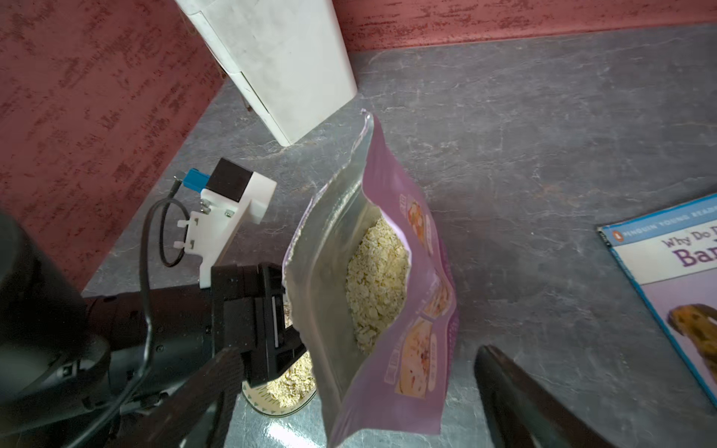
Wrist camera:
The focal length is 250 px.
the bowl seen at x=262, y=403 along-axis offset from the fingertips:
9.0 cm
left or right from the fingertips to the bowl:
left
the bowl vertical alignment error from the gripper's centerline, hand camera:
down: 18.7 cm
